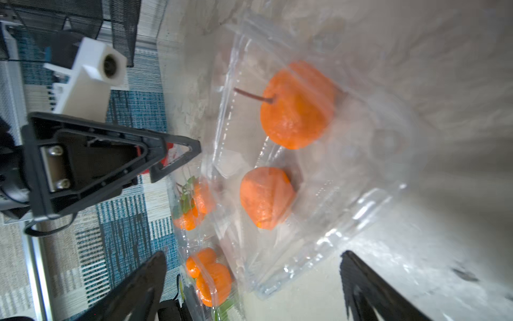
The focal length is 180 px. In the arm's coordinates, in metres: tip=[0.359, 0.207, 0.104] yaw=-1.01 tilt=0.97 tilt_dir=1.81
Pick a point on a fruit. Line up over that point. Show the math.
Fruit: at (268, 194)
Going straight down, the gripper lands at: (344, 213)
Offset right in the image ≈ -0.073 m
Offset up in the image ≈ -0.005 m (measured in the arm's xy plane; from this camera angle, the point appears above the landing spot)
Image right, in the arm's axes = (cos(yaw), sin(yaw)) = (cos(-1.01), sin(-1.01)) = (0.532, -0.847)
Image up, in the arm's axes = (-sin(yaw), cos(yaw)) = (0.847, 0.532)
Move = offset right × image right + offset up × image up = -0.073 × (0.532, -0.847) + (-0.005) × (0.847, 0.532) = (-0.043, 0.059) m
New position = tip + move = (0.359, 0.207) + (-0.043, 0.059) = (0.316, 0.266) m
Distance to move = √((-0.043)² + 0.059²) = 0.073 m
Lined up before moving (within 0.02 m)? 0.073 ≥ 0.02, so no
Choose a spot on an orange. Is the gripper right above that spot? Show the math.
Orange: at (218, 271)
Going straight down, the gripper lands at: (344, 213)
Offset right in the image ≈ -0.203 m
Offset up in the image ≈ -0.186 m
Image right, in the arm's axes = (cos(yaw), sin(yaw)) = (cos(-1.01), sin(-1.01)) = (0.532, -0.847)
Image up, in the arm's axes = (-sin(yaw), cos(yaw)) = (0.847, 0.532)
Move = offset right × image right + offset up × image up = -0.203 × (0.532, -0.847) + (-0.186) × (0.847, 0.532) = (-0.266, 0.073) m
New position = tip + move = (0.359, 0.207) + (-0.266, 0.073) = (0.093, 0.280) m
Distance to move = √((-0.266)² + 0.073²) = 0.276 m
Lined up (within 0.02 m)? 0.276 ≥ 0.02, so no
